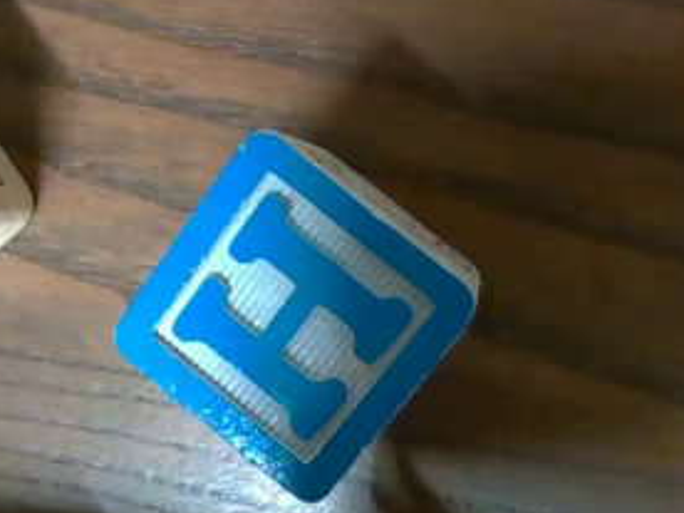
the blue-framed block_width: 0.030 metres.
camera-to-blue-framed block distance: 0.084 metres.
